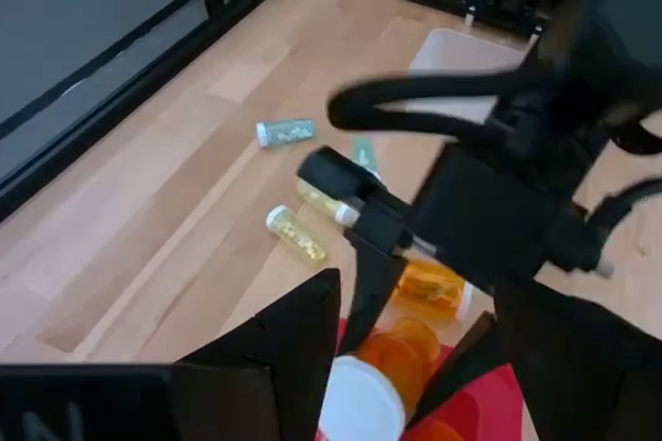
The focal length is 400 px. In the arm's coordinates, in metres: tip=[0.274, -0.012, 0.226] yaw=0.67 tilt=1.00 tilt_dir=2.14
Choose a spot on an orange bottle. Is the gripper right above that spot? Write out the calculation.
Orange bottle: pixel (365, 386)
Going straight down, the gripper lands at: (351, 437)
Error right in the picture ≈ -0.005 m (measured in the arm's xy plane; from this camera angle, the point appears right of the landing spot)
Error up in the picture ≈ -0.003 m
Picture right, in the arm's axes = (cos(yaw), sin(yaw)) = (cos(0.67), sin(0.67)) = (0.784, 0.621)
Picture up, in the arm's axes = (-sin(yaw), cos(yaw)) = (-0.621, 0.784)
Move = error right × picture right + error up × picture up = -0.005 × (0.784, 0.621) + (-0.003) × (-0.621, 0.784) = (-0.002, -0.005) m
New position = tip + move = (0.274, -0.012) + (-0.002, -0.005) = (0.272, -0.017) m
Distance to move = √((-0.002)² + (-0.005)²) = 0.005 m
Lined up (within 0.02 m)? 0.005 < 0.02, so yes
